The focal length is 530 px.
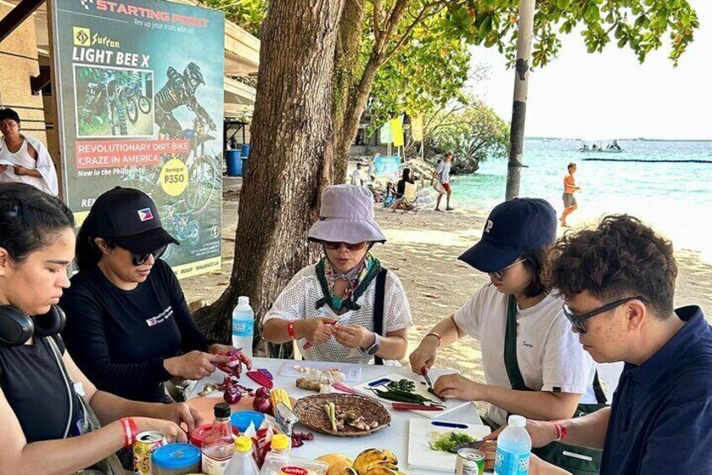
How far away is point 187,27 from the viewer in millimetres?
4301

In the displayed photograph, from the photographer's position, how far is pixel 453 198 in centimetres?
2461

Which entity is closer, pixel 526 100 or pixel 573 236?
pixel 573 236

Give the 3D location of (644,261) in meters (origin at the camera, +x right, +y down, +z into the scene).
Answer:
(0.80, 0.07, 1.48)

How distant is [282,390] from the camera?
2113 mm

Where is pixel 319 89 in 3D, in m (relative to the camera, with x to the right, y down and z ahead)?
(-0.27, -1.07, 3.87)

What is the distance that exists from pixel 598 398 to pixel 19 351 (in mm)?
2219

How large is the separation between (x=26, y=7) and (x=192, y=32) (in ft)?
4.60

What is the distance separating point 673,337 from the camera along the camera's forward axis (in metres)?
1.49

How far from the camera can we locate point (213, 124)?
4.67 meters

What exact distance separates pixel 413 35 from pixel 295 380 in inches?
323

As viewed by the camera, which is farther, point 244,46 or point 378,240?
point 244,46

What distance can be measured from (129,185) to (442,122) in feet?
117

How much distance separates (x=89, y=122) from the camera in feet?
12.2

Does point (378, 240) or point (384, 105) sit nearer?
point (378, 240)

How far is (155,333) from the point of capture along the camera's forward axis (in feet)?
8.20

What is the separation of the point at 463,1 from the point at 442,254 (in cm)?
504

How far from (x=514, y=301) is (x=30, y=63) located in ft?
22.1

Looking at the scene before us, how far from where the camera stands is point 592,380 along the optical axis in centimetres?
229

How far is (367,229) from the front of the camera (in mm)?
2719

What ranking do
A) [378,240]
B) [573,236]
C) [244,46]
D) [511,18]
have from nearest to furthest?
1. [573,236]
2. [378,240]
3. [511,18]
4. [244,46]

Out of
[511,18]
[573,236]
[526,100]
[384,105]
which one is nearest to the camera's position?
[573,236]

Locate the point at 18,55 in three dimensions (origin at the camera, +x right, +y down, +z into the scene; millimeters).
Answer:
(-3711, -2001, 5863)
